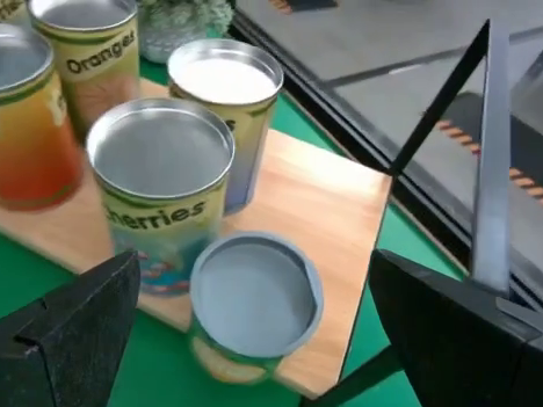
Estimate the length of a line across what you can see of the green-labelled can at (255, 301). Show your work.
True span ≈ 7.4 cm
Opposite edges: (255, 232), (255, 382)
Apparent span = 382 − 232 = 150 px
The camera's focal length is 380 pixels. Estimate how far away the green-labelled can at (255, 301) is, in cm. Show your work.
Depth = focal length × true span / apparent span = 380 × 7.4 / 150 = 18.7 cm
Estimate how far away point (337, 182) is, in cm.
31.0
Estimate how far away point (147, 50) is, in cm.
43.8
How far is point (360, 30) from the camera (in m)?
2.449
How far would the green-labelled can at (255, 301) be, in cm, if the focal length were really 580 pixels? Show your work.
Depth = focal length × true span / apparent span = 580 × 7.4 / 150 = 28.6 cm
